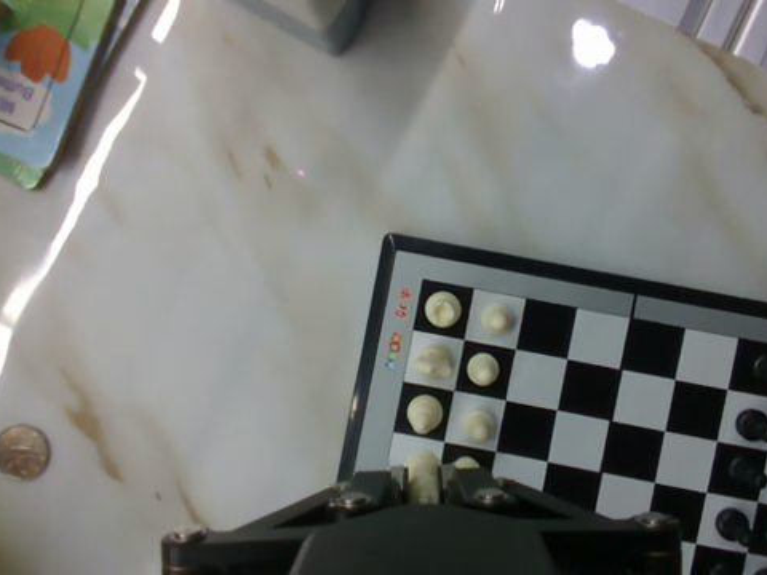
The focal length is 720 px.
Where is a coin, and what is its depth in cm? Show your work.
Location: (23, 446)
Opposite edges: (22, 425), (22, 479)
Size in the image = 479 - 425 = 54 px
True size ≈ 2.4 cm
Depth = focal length * true size / size in the image = 720 * 2.4 / 54 = 32.0 cm
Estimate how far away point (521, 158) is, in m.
0.321
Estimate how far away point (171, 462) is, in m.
0.325
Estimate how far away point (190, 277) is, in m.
0.323
